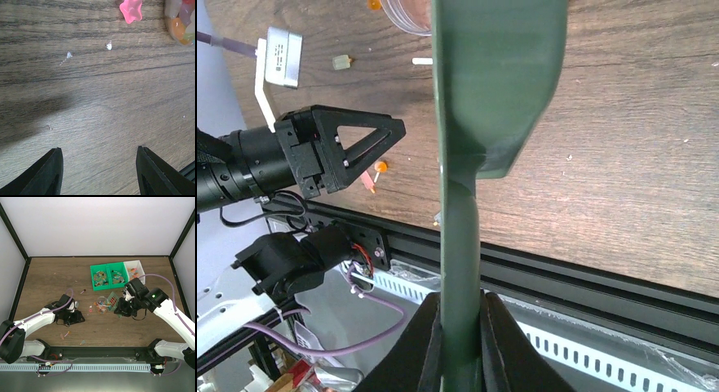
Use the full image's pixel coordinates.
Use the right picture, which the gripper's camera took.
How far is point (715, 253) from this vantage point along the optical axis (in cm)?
23.4

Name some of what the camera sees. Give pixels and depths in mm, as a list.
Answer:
- green slotted scoop (495,81): 72 mm

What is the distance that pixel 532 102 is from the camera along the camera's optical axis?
0.08 meters

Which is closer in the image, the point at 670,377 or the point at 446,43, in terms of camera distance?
the point at 446,43

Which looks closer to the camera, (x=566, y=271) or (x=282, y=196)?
(x=566, y=271)

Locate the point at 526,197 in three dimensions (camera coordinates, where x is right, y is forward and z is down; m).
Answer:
(0.068, 0.310, 0.002)

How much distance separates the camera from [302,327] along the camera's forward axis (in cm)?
80.5

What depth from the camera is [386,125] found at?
0.29m

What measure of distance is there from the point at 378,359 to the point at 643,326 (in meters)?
0.52

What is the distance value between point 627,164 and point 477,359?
225mm

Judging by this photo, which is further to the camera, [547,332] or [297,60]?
[547,332]

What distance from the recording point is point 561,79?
25.3 centimetres

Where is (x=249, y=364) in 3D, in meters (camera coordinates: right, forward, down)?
(-0.790, 1.203, 0.644)

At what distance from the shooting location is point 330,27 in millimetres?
379

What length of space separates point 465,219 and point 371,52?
0.34 meters

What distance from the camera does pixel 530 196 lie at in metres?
0.31

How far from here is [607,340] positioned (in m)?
0.31

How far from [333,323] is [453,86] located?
75.6 centimetres
